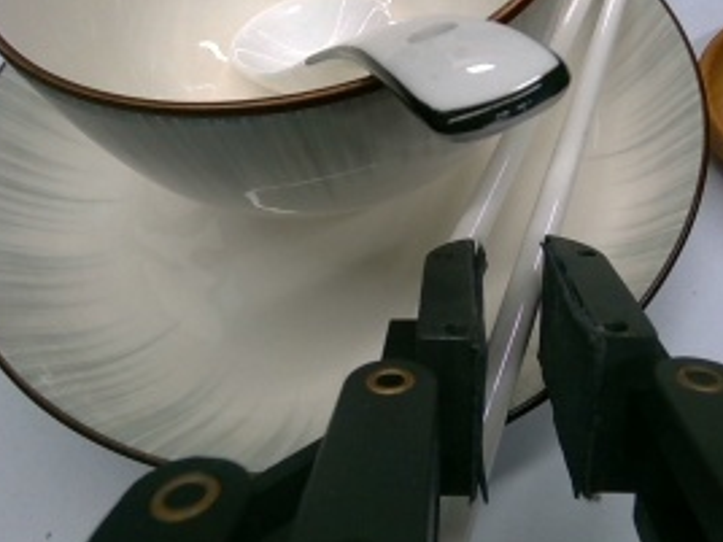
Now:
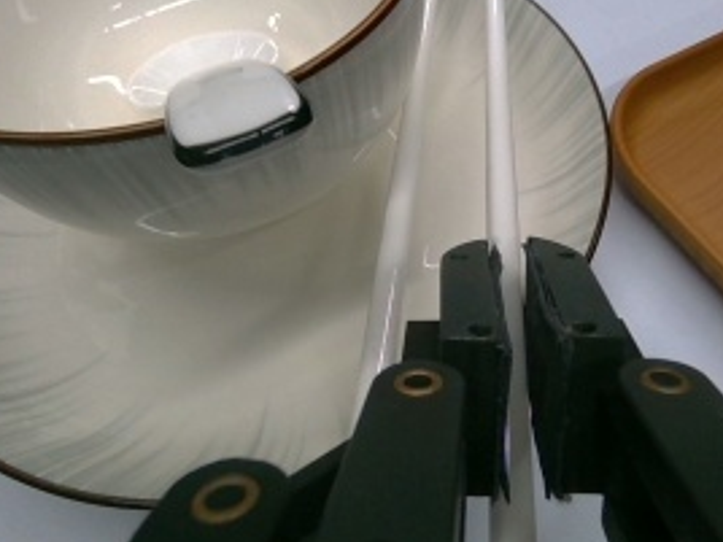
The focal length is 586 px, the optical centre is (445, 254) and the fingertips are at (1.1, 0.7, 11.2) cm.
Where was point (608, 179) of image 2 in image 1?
[705, 150]
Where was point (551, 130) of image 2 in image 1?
[639, 86]
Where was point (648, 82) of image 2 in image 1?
out of view
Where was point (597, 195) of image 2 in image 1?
[691, 162]
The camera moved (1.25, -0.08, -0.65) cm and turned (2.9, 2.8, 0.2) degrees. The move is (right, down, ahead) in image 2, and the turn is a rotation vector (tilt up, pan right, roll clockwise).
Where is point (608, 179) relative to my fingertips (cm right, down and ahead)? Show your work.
In image 1: (705, 150)
Lens distortion: small
Without the rotation = (705, 150) rotated by (-2.9, -2.8, -0.2) degrees = (669, 181)
Shift in x = 669 - 608 = 61 px
Pixels from centre = 669 - 445 = 224 px
Depth = (focal length · move right - pixels from centre · move ahead) / shift = (586 · 1.25 - 224 · (-0.65)) / 61 = (732.5 - (-145.6)) / 61 = 878.1 / 61 = 14.4 cm
Right of the camera = (x - centre x) · depth / focal length = (608 - 445) · 14.4 / 586 = 4.0 cm
Down from the camera = (y - centre y) · depth / focal length = (179 - 254) · 14.4 / 586 = -1.8 cm
From the fingertips = (right, down, depth) - fingertips = (4.0, -1.8, 14.4) - (1.1, 0.7, 11.2) = (2.9, -2.5, 3.2) cm
Between the fingers? no
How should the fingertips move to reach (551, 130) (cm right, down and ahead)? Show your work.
In image 1: (639, 86)
Lens distortion: small
Without the rotation = (639, 86) rotated by (-2.9, -2.8, -0.2) degrees = (605, 119)
Shift in x = 605 - 551 = 54 px
Pixels from centre = 605 - 445 = 160 px
Depth = (focal length · move right - pixels from centre · move ahead) / shift = (586 · 1.25 - 160 · (-0.65)) / 54 = (732.5 - (-104)) / 54 = 836.5 / 54 = 15.5 cm
Right of the camera = (x - centre x) · depth / focal length = (551 - 445) · 15.5 / 586 = 2.8 cm
Down from the camera = (y - centre y) · depth / focal length = (130 - 254) · 15.5 / 586 = -3.3 cm
From the fingertips = (right, down, depth) - fingertips = (2.8, -3.3, 15.5) - (1.1, 0.7, 11.2) = (1.7, -4.0, 4.3) cm
Between the fingers? no
